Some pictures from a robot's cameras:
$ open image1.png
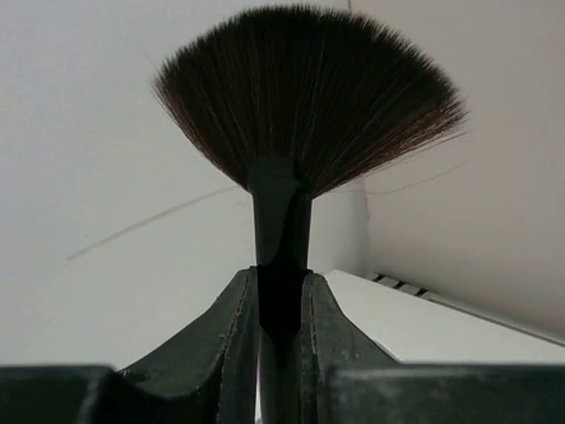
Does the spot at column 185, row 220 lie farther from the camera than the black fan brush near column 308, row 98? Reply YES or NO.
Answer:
YES
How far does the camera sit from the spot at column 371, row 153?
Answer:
5.4 inches
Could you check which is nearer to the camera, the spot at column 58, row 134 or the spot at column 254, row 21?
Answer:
the spot at column 254, row 21
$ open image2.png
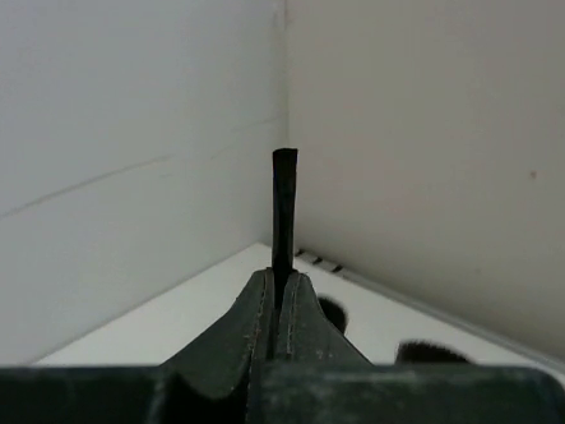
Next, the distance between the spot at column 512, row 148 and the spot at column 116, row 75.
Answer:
14.0 inches
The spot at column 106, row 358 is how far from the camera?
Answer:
17.4 inches
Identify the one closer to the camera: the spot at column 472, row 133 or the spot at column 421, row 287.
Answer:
the spot at column 472, row 133
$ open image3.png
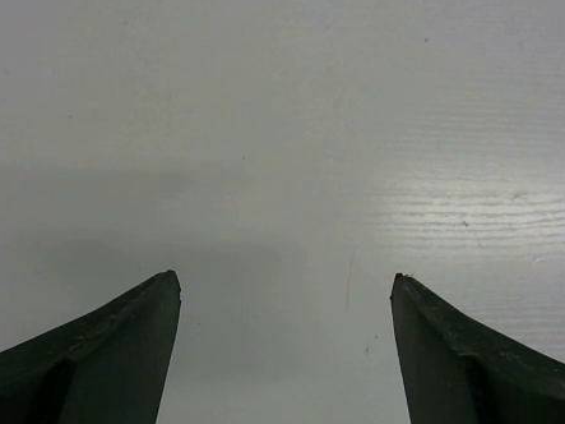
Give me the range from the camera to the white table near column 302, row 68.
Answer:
11.5 inches
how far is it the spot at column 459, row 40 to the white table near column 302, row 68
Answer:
3.7 inches
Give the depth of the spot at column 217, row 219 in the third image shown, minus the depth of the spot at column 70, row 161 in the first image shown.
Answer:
-3.0 inches
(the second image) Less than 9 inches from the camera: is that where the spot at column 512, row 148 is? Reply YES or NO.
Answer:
NO
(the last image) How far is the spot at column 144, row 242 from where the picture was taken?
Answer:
11.7 inches
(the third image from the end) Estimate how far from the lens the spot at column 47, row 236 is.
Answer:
14.4 inches
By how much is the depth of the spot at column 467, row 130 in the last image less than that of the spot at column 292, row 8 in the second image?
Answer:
10.2 inches
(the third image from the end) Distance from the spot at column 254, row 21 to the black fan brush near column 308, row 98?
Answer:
1.0 inches
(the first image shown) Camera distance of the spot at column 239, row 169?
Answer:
5.7 inches
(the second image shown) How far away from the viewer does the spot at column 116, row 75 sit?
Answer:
17.1 inches
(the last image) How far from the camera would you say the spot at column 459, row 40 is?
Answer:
11.3 inches
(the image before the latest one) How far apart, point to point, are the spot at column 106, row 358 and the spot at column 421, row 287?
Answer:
13.2 inches
